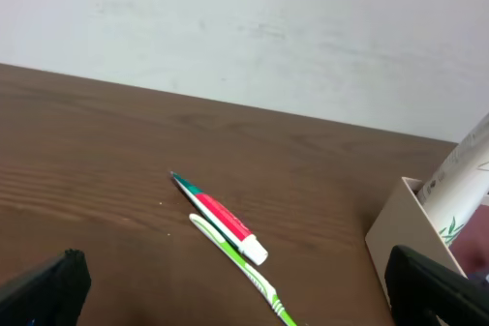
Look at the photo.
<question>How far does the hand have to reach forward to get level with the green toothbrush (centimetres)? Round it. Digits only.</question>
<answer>12</answer>
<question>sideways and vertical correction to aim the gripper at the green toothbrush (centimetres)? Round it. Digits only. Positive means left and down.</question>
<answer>-3, 16</answer>
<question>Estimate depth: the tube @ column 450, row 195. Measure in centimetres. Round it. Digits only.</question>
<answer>27</answer>
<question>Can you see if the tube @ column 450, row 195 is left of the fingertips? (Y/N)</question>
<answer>N</answer>
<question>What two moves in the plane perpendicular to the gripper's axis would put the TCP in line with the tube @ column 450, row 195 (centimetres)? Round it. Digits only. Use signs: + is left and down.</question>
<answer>-19, 8</answer>
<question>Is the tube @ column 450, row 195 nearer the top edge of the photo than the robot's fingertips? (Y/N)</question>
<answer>Y</answer>
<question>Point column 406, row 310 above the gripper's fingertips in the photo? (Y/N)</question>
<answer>N</answer>
